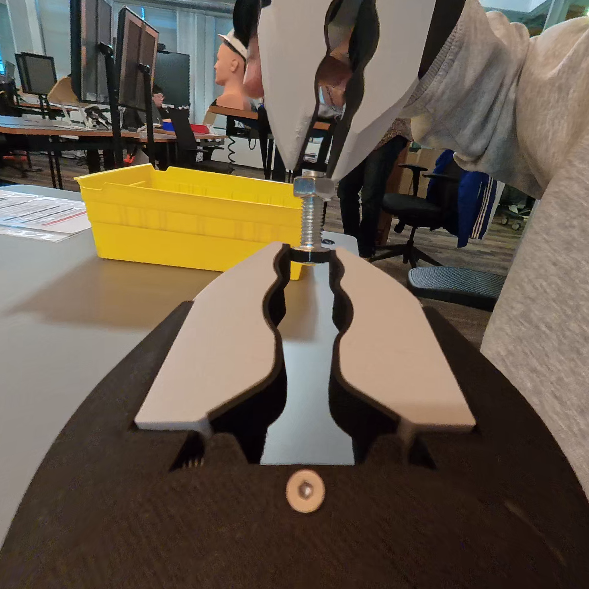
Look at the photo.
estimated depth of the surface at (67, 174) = 164.1 in
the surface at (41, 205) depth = 24.2 in
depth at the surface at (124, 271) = 16.4 in
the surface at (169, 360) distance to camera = 3.1 in
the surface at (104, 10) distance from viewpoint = 37.1 in
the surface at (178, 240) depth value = 16.4 in
